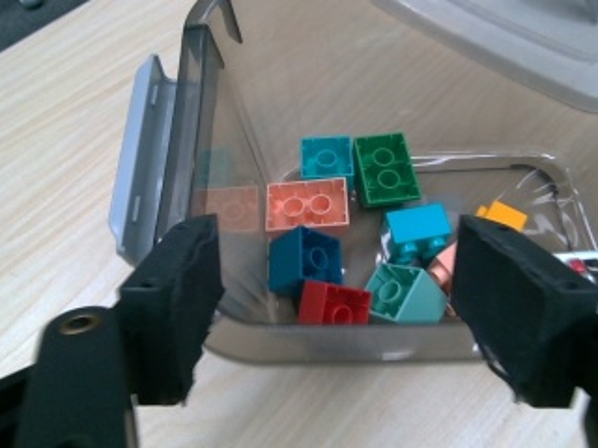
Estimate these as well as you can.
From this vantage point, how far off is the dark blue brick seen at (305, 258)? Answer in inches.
9.0in
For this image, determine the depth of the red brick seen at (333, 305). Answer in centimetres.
20.6cm
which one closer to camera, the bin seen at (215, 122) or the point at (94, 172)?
the bin seen at (215, 122)
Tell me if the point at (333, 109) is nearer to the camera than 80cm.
yes
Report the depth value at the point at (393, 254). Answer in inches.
9.0in
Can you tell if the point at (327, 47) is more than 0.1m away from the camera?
yes
